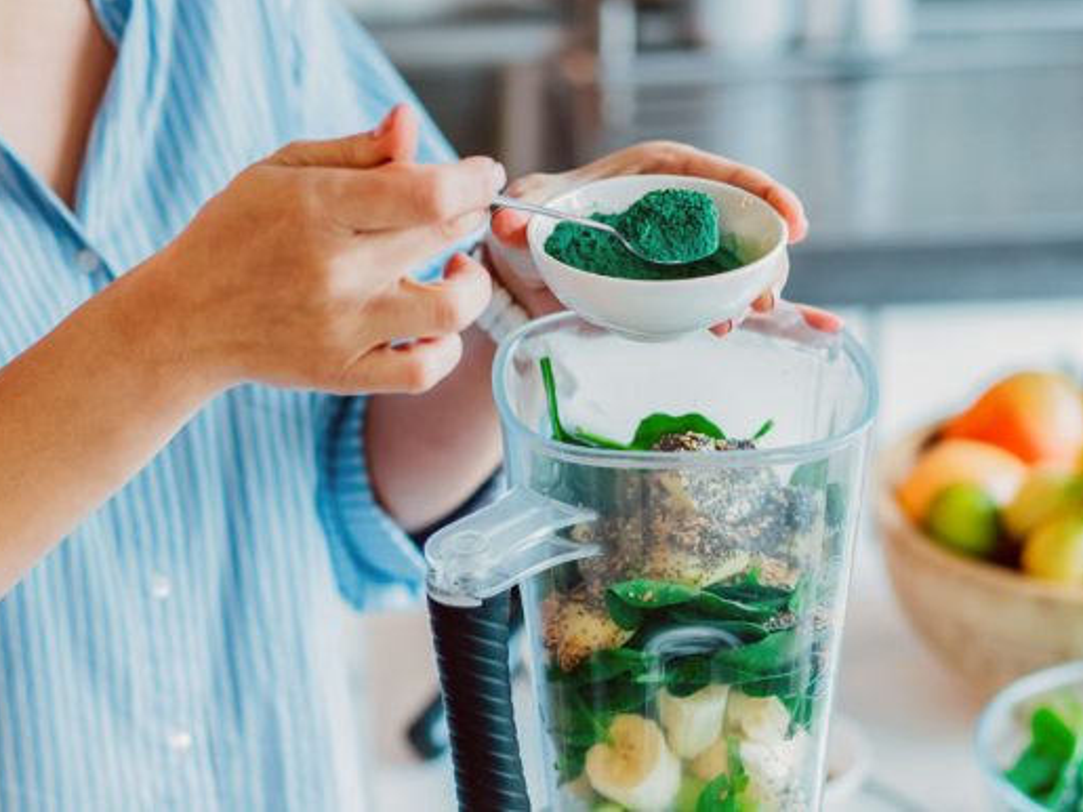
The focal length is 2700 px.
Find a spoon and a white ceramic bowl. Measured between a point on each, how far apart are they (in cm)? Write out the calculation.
Spoon: pixel (581, 224), depth: about 112.2 cm
White ceramic bowl: pixel (667, 295), depth: about 108.2 cm
Offset across the image: about 4.4 cm
Depth offset = 112.2 - 108.2 = 4.0 cm
Straight-line distance = sqrt(offset across the image^2 + depth offset^2) = sqrt(4.4^2 + 4.0^2) = 5.9 cm
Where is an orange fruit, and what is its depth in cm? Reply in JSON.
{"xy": [1031, 419], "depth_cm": 162.4}
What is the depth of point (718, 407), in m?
1.134
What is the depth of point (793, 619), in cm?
104.0
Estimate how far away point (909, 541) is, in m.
1.543
